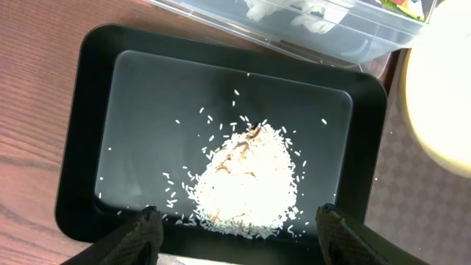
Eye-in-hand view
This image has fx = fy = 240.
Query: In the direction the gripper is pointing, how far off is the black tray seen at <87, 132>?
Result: 12.5 cm or so.
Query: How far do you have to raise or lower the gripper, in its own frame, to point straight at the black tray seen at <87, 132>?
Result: It's 2.4 cm down.
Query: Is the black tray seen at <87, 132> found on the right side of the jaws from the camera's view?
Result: No.
